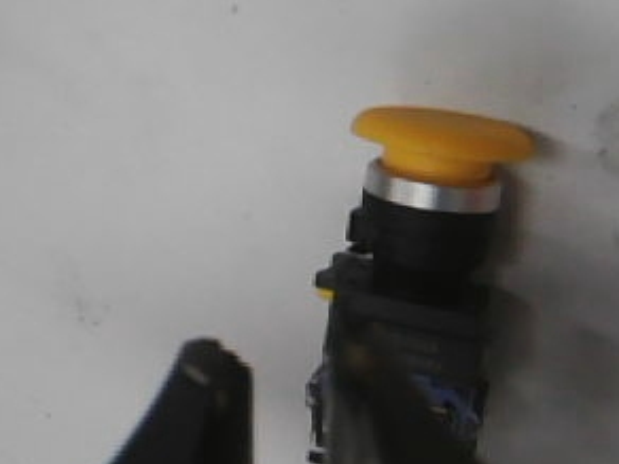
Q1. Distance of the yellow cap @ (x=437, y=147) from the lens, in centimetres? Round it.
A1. ~21 cm

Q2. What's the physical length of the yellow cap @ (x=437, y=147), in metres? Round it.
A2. ~0.03 m

